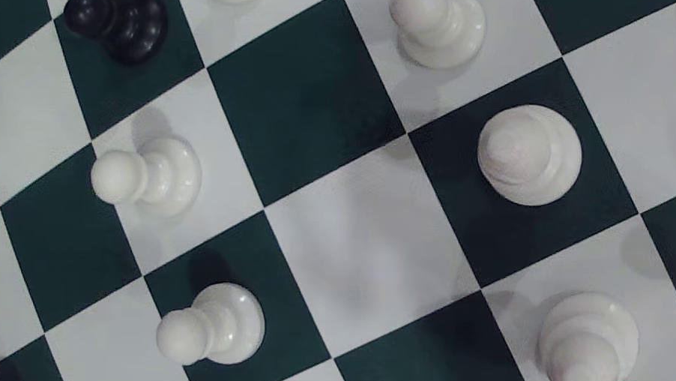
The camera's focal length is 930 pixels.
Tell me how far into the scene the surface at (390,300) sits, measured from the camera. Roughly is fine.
Around 20 centimeters.
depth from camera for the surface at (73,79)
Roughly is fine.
Around 22 centimeters.
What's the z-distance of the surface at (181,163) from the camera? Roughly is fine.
Around 21 centimeters.
